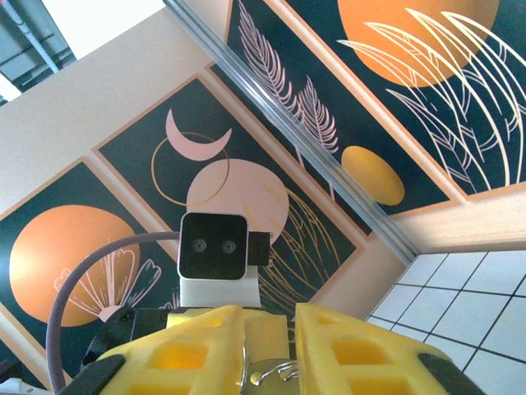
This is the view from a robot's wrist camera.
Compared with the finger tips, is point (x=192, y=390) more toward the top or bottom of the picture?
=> bottom
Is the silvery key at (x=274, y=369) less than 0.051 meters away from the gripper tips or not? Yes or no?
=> yes
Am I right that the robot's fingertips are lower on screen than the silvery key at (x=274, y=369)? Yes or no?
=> no
